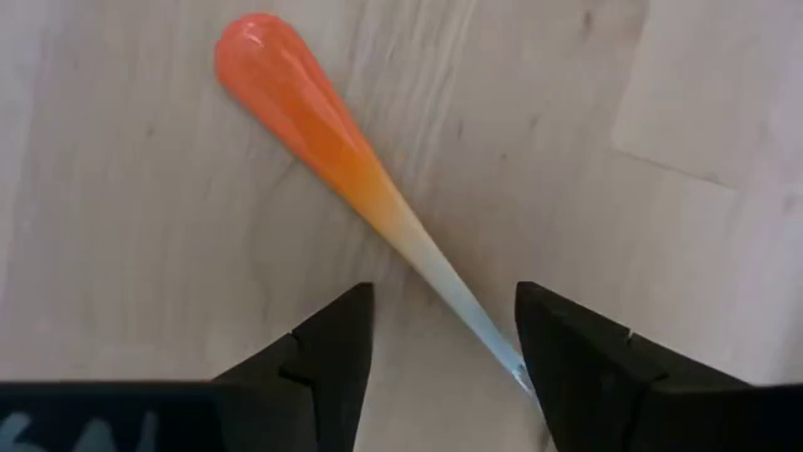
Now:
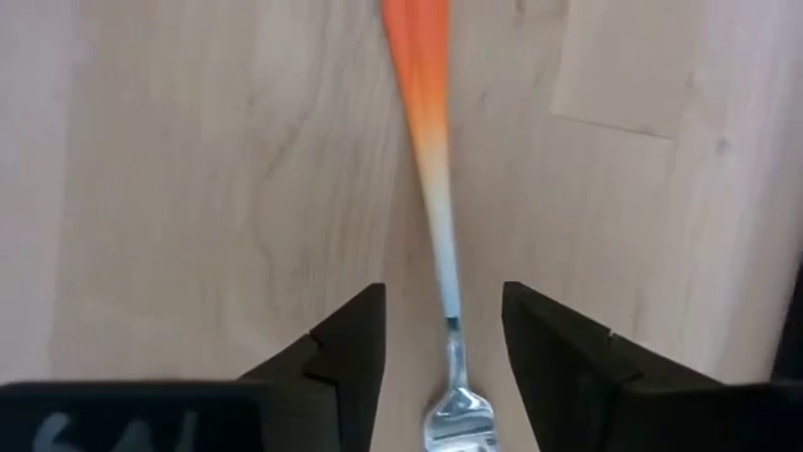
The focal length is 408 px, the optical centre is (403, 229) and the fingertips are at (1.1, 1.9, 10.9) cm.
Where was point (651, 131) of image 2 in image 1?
[716, 179]
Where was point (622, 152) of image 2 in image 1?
[682, 197]
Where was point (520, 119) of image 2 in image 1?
[572, 150]
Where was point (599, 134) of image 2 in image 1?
[658, 175]
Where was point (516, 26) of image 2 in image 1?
[582, 40]
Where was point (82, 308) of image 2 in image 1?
[30, 326]
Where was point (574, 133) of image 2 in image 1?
[630, 172]
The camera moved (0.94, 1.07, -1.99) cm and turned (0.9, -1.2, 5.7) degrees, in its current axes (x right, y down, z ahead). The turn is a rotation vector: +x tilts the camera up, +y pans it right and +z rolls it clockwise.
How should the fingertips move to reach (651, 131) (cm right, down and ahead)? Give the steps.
In image 1: (716, 179)
Lens distortion: small
Without the rotation = (716, 179) rotated by (-0.9, 1.2, -5.7) degrees = (723, 153)
Disparity in x = 723 - 651 = 72 px
Pixels from centre = 723 - 403 = 320 px
Depth = (focal length · move right - pixels from centre · move ahead) / disparity = (408 · 0.94 - 320 · (-1.99)) / 72 = (383.52 - (-636.8)) / 72 = 1020.32 / 72 = 14.2 cm
Right of the camera = (x - centre x) · depth / focal length = (651 - 403) · 14.2 / 408 = 8.6 cm
Down from the camera = (y - centre y) · depth / focal length = (131 - 229) · 14.2 / 408 = -3.4 cm
From the fingertips = (right, down, depth) - fingertips = (8.6, -3.4, 14.2) - (1.1, 1.9, 10.9) = (7.5, -5.3, 3.3) cm
Would the fingertips close on that exact spot? no
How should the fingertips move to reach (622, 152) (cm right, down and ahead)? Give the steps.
In image 1: (682, 197)
Lens distortion: small
Without the rotation = (682, 197) rotated by (-0.9, 1.2, -5.7) degrees = (690, 175)
Disparity in x = 690 - 622 = 68 px
Pixels from centre = 690 - 403 = 287 px
Depth = (focal length · move right - pixels from centre · move ahead) / disparity = (408 · 0.94 - 287 · (-1.99)) / 68 = (383.52 - (-571.13)) / 68 = 954.65 / 68 = 14.0 cm
Right of the camera = (x - centre x) · depth / focal length = (622 - 403) · 14.0 / 408 = 7.5 cm
Down from the camera = (y - centre y) · depth / focal length = (152 - 229) · 14.0 / 408 = -2.6 cm
From the fingertips = (right, down, depth) - fingertips = (7.5, -2.6, 14.0) - (1.1, 1.9, 10.9) = (6.4, -4.5, 3.1) cm
Would the fingertips close on that exact spot? no
